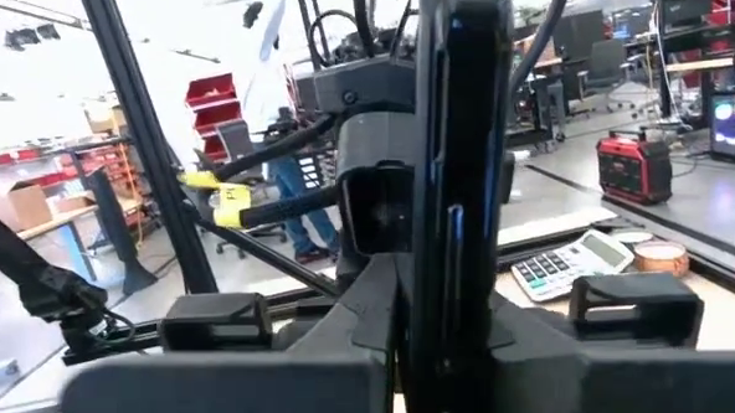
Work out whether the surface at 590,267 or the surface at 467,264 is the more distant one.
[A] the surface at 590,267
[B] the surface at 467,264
A

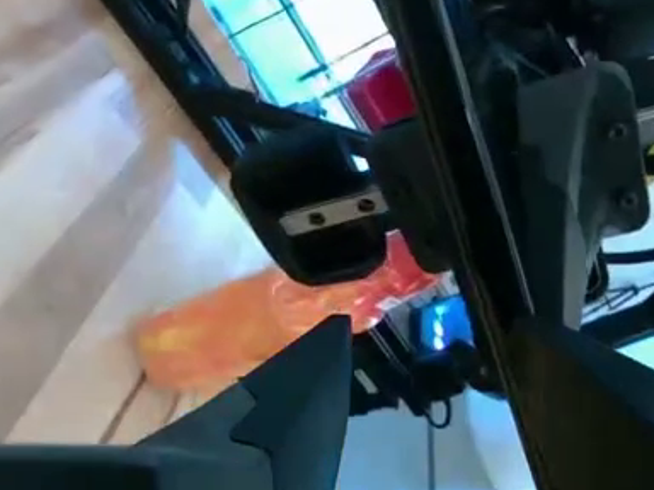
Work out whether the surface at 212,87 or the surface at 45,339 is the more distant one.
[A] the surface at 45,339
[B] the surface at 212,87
B

